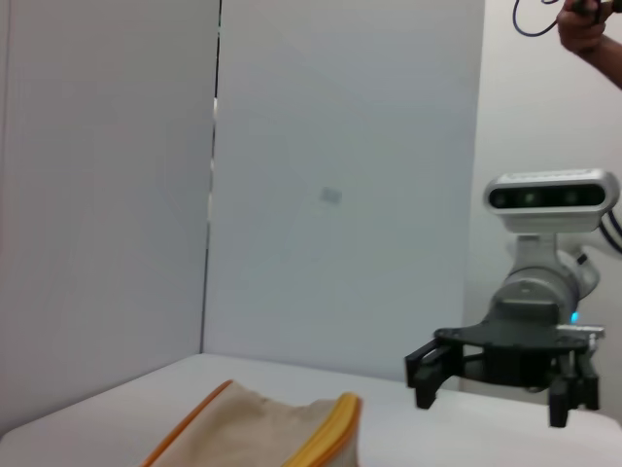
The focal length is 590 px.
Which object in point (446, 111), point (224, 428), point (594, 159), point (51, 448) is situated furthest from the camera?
point (594, 159)

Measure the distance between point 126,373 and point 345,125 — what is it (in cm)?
46.2

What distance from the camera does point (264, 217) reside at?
3.021ft

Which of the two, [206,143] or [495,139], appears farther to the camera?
[495,139]

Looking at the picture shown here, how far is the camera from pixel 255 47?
914 millimetres

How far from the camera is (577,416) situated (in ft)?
2.44

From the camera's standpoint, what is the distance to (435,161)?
84.4cm

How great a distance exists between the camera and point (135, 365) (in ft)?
2.62

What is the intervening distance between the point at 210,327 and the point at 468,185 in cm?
45.6

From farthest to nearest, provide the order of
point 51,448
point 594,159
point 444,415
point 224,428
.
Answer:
1. point 594,159
2. point 444,415
3. point 51,448
4. point 224,428

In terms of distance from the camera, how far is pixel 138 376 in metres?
0.80

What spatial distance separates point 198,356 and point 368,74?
504mm

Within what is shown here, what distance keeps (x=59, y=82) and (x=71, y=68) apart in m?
0.02

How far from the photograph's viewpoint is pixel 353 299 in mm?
885

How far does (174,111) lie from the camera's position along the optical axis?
834 mm

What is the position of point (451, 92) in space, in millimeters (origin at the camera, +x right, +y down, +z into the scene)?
(206, -201, 836)

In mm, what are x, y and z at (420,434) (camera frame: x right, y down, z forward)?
(127, 218, 656)

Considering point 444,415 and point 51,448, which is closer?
point 51,448

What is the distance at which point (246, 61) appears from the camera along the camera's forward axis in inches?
36.18

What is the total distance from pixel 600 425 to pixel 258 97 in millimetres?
646

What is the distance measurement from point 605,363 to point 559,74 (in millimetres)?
613

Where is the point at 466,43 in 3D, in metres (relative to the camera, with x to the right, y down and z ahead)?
(0.225, -0.268, 0.829)

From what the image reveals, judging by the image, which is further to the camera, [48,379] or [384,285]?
[384,285]
